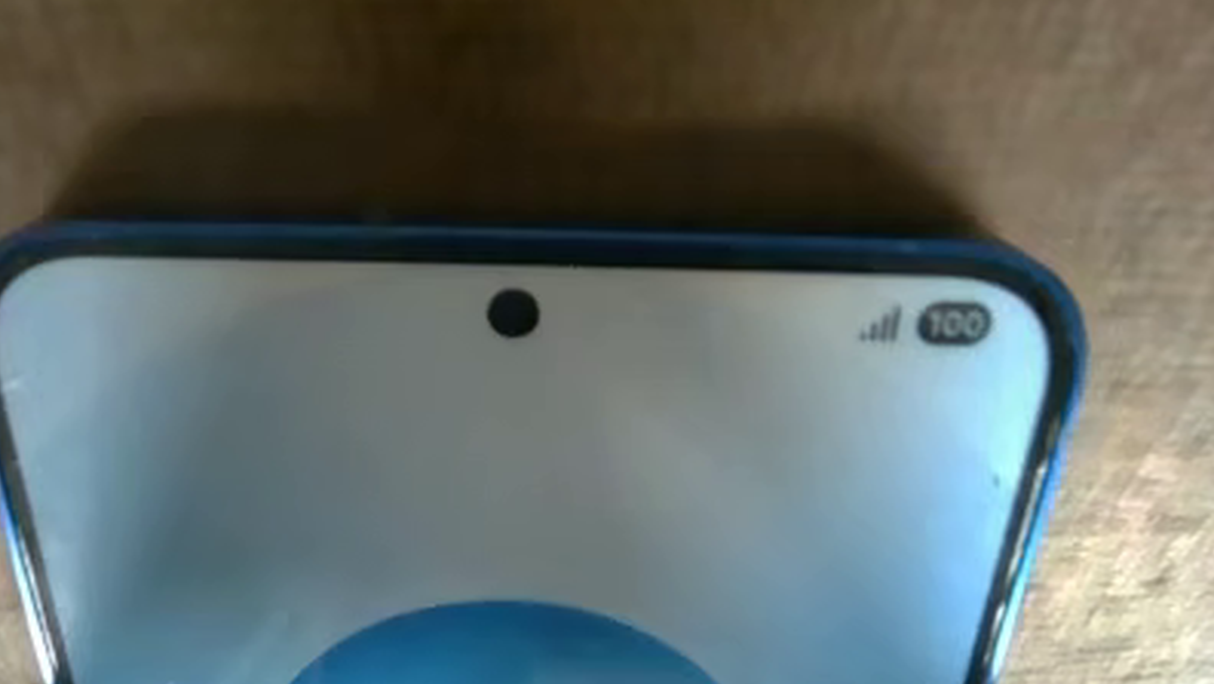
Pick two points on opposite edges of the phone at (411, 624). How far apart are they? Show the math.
Real span: about 7.4 cm
Endpoints: (32, 624), (1007, 624)
Span in the image = 1007 - 32 = 975 px
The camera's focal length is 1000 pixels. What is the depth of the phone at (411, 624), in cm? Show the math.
Depth = focal length * real span / span in the image = 1000 * 7.4 / 975 = 7.6 cm
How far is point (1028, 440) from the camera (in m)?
0.066
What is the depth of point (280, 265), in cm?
6.2
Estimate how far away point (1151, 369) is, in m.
0.077
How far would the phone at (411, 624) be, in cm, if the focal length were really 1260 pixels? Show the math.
Depth = focal length * real span / span in the image = 1260 * 7.4 / 975 = 9.6 cm
